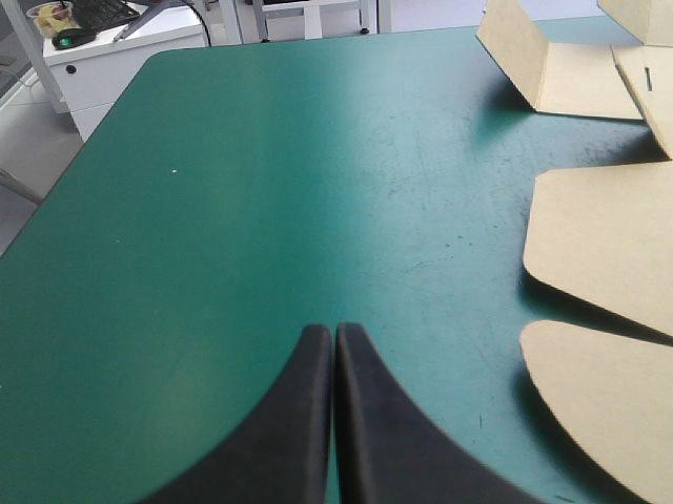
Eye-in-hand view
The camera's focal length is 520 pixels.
<question>the spot at (346, 295) vs the spot at (543, 465), which is further away</question>
<answer>The spot at (346, 295).</answer>
<question>How much farther from the camera is the spot at (31, 91) than the spot at (19, 268), in cm? Round it.</question>
<answer>Roughly 204 cm.</answer>
<question>Could you estimate how far the spot at (665, 426) is from the camera, in cm? Round it.</question>
<answer>Roughly 27 cm.</answer>
<question>What's the range from the camera to the spot at (557, 47), in cm? Round it.</question>
<answer>Roughly 61 cm.</answer>
<question>the depth at the spot at (594, 175), in cm? Round it.</question>
<answer>Roughly 43 cm.</answer>
